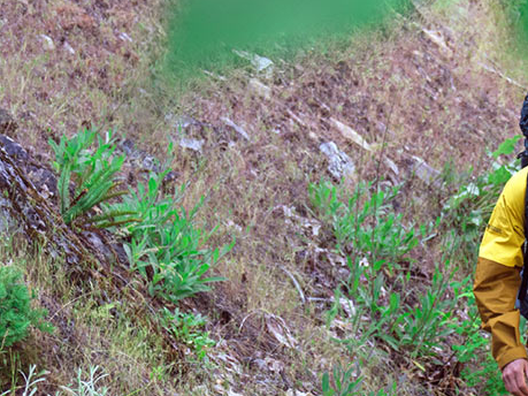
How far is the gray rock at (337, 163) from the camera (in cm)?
773.8
